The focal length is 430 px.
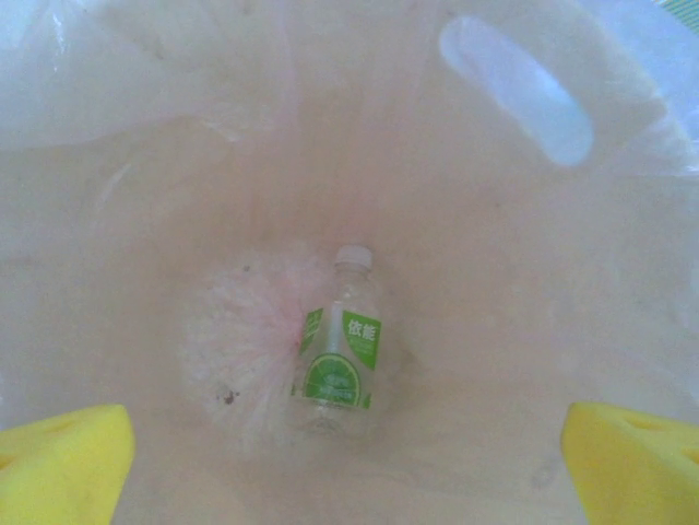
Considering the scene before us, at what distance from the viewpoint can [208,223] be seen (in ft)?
1.069

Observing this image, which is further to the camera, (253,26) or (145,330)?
(145,330)

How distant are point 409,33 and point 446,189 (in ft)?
0.313

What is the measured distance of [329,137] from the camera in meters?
0.280

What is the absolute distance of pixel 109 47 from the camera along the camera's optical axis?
0.173 metres

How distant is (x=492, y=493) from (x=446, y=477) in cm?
3.6

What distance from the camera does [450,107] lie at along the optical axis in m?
0.226

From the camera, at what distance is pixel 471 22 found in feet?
0.617

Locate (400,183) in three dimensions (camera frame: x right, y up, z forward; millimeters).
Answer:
(38, 54, 289)

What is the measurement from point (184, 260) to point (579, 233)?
28.2 cm

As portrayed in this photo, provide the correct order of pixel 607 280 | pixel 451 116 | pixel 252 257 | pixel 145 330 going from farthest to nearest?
pixel 252 257 > pixel 145 330 > pixel 451 116 > pixel 607 280

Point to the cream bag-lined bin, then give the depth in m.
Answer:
(153,219), 0.278 m

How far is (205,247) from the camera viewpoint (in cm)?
35.8

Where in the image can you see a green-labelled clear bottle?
(341, 350)

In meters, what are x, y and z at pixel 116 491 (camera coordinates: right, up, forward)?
(-0.047, -0.047, 0.088)

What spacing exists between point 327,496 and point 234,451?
10.9cm

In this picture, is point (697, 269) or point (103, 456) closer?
point (103, 456)

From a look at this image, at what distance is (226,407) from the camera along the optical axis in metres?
0.370

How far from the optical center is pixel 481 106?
0.214 metres
